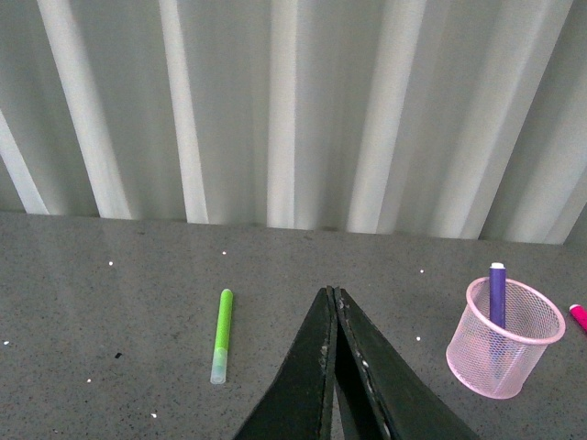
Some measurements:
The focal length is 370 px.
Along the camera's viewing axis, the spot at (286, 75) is 19.9 in out.
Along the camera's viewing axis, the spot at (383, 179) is 23.2 in out.
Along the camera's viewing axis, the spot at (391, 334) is 17.9 in out.
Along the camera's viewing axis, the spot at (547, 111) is 21.9 in out.
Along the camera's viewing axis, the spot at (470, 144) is 22.7 in out.
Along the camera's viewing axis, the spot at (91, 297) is 18.9 in out.
